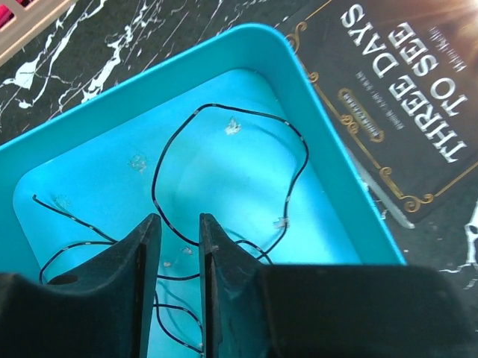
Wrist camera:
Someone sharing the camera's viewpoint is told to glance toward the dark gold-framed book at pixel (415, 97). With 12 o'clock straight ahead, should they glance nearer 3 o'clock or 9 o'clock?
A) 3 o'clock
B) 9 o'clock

A

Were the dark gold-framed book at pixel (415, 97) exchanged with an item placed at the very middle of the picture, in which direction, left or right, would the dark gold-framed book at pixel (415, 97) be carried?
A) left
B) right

A

